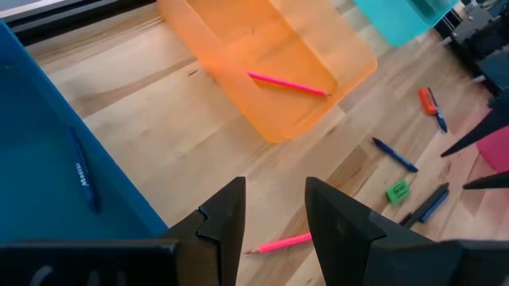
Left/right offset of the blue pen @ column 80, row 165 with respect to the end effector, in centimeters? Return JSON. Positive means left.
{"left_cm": 17.7}

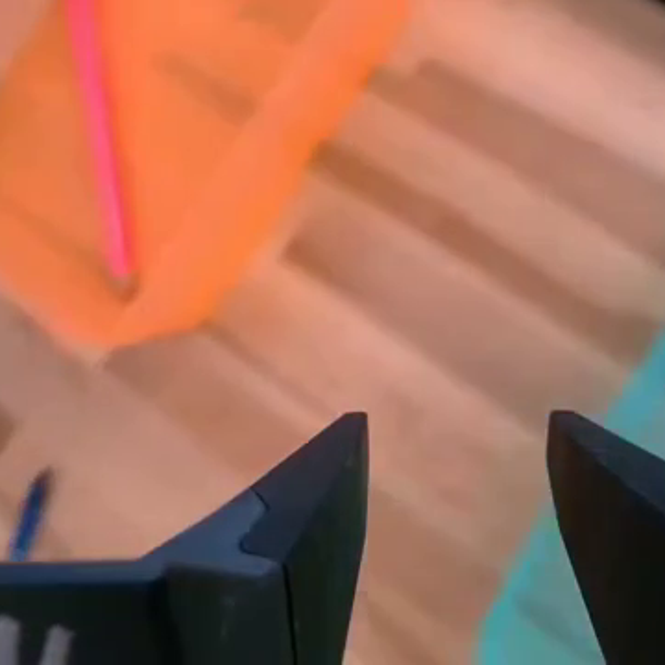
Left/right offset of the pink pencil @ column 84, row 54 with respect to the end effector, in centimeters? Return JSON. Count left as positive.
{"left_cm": 17.0}

